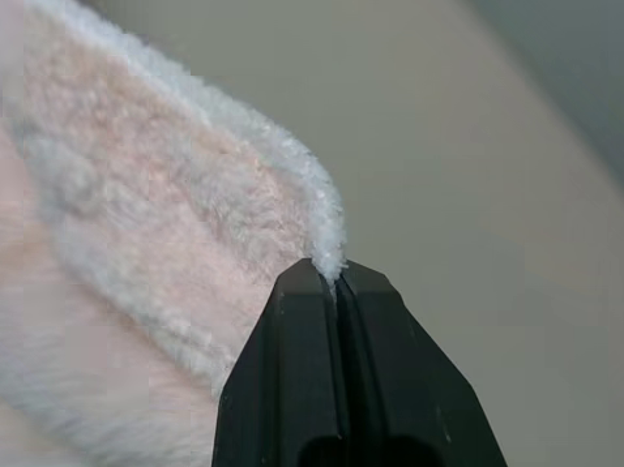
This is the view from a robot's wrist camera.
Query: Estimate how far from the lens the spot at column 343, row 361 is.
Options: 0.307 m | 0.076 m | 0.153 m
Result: 0.076 m
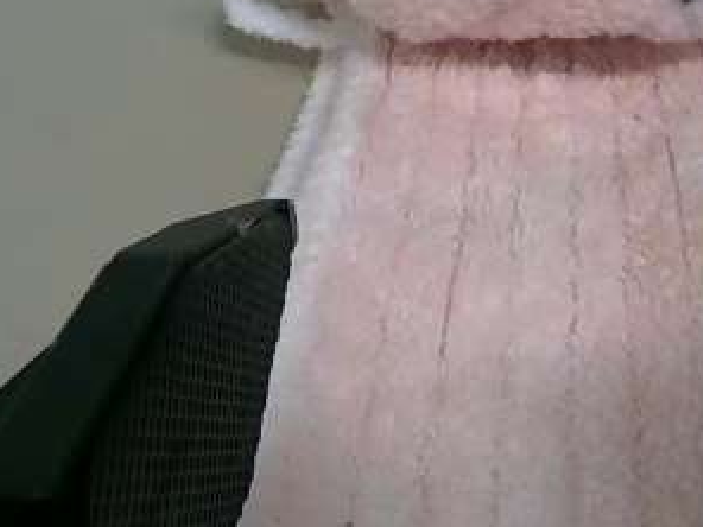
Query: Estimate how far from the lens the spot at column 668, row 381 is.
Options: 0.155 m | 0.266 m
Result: 0.155 m
